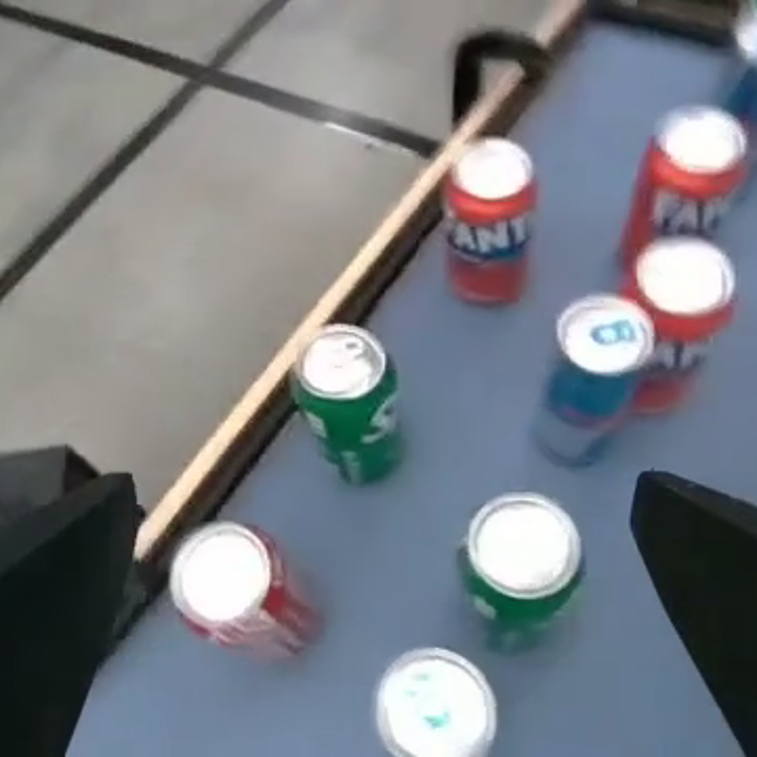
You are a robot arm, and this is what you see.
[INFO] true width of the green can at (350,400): 61 millimeters
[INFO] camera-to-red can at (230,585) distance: 370 millimeters
